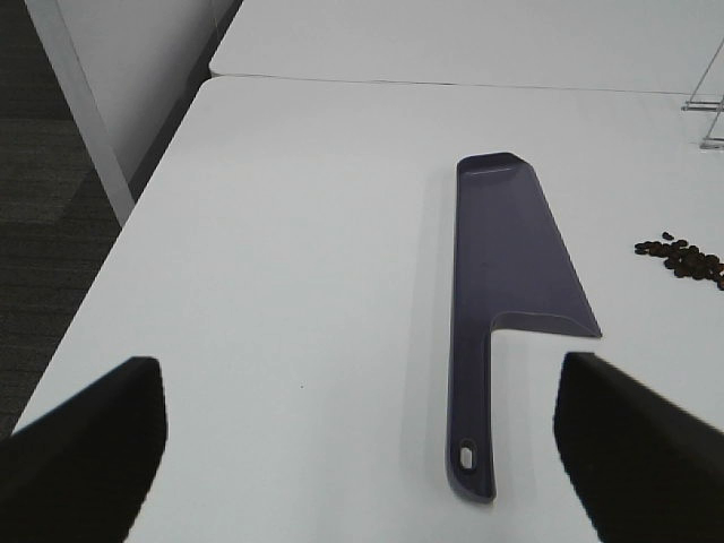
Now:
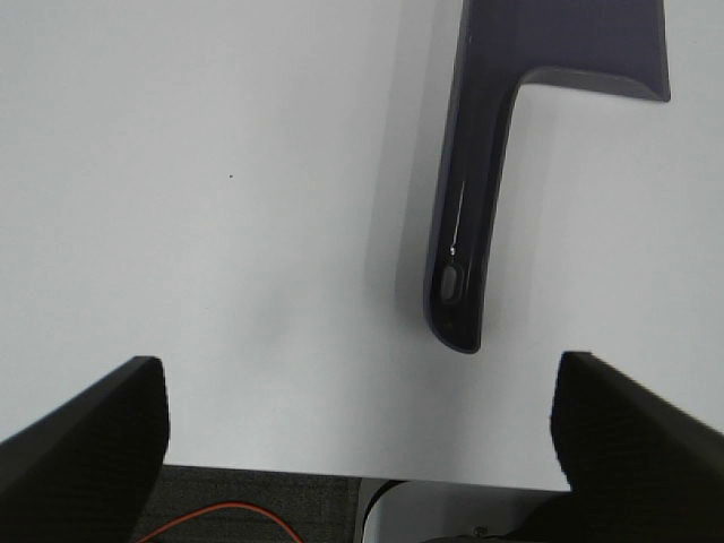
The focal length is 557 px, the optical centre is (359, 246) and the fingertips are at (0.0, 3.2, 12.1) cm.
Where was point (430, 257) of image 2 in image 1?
[448, 438]
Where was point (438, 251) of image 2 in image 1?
[453, 432]
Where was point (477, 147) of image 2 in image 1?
[472, 365]
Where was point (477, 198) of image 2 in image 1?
[478, 398]
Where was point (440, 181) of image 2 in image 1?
[449, 394]
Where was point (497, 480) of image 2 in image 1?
out of view
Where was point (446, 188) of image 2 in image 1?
[453, 393]
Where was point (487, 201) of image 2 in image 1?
[485, 400]
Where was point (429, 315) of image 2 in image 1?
[452, 475]
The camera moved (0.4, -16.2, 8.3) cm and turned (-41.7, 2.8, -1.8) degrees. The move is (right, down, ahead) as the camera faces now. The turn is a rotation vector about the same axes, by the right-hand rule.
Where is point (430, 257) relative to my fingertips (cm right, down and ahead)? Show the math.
Same point in image 1: (448, 438)
Lens distortion: small
Corrected for the turn = (448, 438) rotated by (41.7, -2.8, 1.8) degrees = (421, 16)
Disparity in y = 16 − 257 = -241 px
Pixels from centre = 16 − 246 = -230 px
Depth = (focal length × move down − pixels from centre × move ahead) / disparity = (557 × (-16.2) − (-230) × 8.3) / (-241) = (-9023.4 − (-1909)) / (-241) = -7114.4 / (-241) = 29.5 cm
Right of the camera = (x − centre x) × depth / focal length = (430 − 359) × 29.5 / 557 = 3.8 cm
Down from the camera = (y − centre y) × depth / focal length = (257 − 246) × 29.5 / 557 = 0.6 cm
From the fingertips = (right, down, depth) − fingertips = (3.8, 0.6, 29.5) − (0.0, 3.2, 12.1) = (3.8, -2.6, 17.4) cm
Would closing now pinch that exact spot? no
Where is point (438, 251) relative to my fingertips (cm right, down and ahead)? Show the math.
Same point in image 1: (453, 432)
Lens distortion: small
Corrected for the turn = (453, 432) rotated by (41.7, -2.8, 1.8) degrees = (427, 10)
Disparity in y = 10 − 251 = -241 px
Pixels from centre = 10 − 246 = -236 px
Depth = (focal length × move down − pixels from centre × move ahead) / disparity = (557 × (-16.2) − (-236) × 8.3) / (-241) = (-9023.4 − (-1958.8)) / (-241) = -7064.6 / (-241) = 29.3 cm
Right of the camera = (x − centre x) × depth / focal length = (438 − 359) × 29.3 / 557 = 4.2 cm
Down from the camera = (y − centre y) × depth / focal length = (251 − 246) × 29.3 / 557 = 0.3 cm
From the fingertips = (right, down, depth) − fingertips = (4.2, 0.3, 29.3) − (0.0, 3.2, 12.1) = (4.2, -2.9, 17.2) cm
Would closing now pinch that exact spot? no
